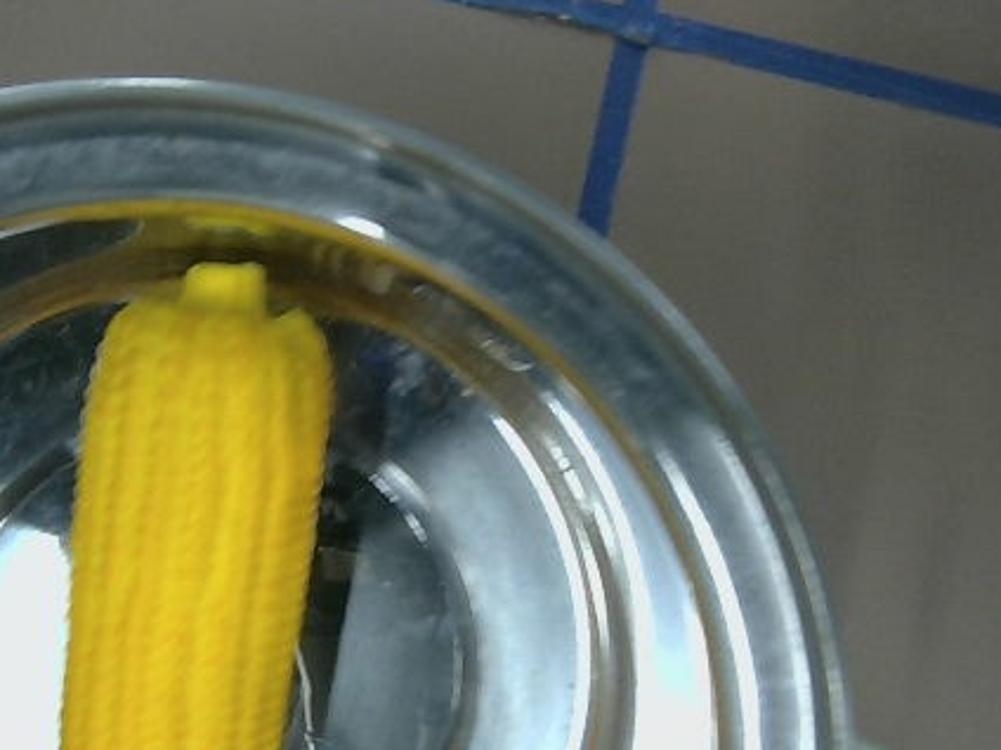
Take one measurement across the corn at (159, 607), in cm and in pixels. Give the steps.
Real size ≈ 4.7 cm
Edge pixels: (72, 597), (297, 624)
Size in pixels = sqrt((297 - 72)^2 + (624 - 597)^2) = 227 px
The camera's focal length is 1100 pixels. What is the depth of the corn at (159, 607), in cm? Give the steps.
Depth = focal length * real size / size in pixels = 1100 * 4.7 / 227 = 22.8 cm
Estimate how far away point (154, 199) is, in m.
0.191
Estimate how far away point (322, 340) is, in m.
0.241
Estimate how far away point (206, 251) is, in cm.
23.0
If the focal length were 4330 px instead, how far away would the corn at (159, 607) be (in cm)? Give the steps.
Depth = focal length * real size / size in pixels = 4330 * 4.7 / 227 = 89.7 cm
